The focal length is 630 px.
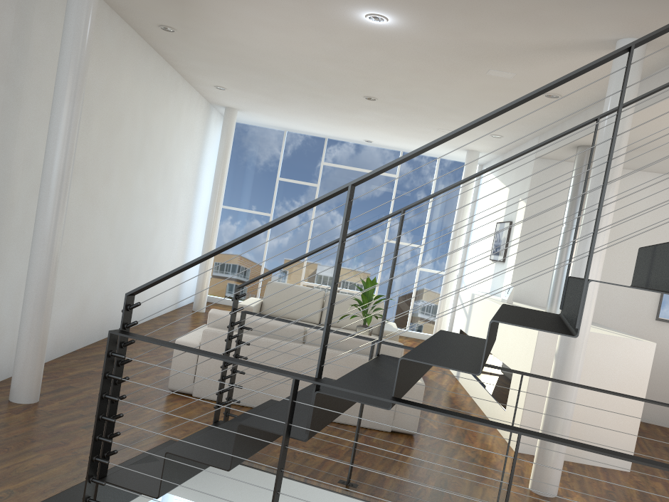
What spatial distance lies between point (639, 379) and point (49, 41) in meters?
4.06

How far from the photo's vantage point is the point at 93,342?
4.97 meters

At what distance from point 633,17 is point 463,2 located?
790 millimetres

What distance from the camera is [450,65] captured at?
4238mm

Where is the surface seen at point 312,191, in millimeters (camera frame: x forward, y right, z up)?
(8411, -287, 791)

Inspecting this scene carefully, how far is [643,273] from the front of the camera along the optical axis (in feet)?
7.75

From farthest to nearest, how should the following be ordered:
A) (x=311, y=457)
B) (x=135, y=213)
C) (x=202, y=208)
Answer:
(x=202, y=208) > (x=135, y=213) > (x=311, y=457)

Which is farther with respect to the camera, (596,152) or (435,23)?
(435,23)

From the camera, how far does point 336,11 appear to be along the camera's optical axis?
360 cm

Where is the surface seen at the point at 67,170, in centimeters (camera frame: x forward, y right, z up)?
(333, -140, 42)

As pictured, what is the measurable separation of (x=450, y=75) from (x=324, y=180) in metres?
4.06

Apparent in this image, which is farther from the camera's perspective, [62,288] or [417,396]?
[62,288]

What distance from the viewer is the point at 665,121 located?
3879 mm

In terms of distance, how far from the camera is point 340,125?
7.25 m

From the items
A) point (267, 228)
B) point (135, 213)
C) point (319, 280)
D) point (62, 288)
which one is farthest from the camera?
point (319, 280)

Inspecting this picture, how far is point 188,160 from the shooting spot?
685 cm

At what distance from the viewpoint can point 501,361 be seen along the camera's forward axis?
15.3 ft

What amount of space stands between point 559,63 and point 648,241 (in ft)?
8.32

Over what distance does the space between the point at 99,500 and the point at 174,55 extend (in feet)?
13.2

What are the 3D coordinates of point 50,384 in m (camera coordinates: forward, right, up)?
(3.73, -1.69, -0.79)

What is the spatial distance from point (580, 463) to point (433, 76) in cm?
281

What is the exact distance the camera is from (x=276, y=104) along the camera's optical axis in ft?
21.8

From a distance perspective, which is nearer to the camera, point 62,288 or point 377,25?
point 377,25
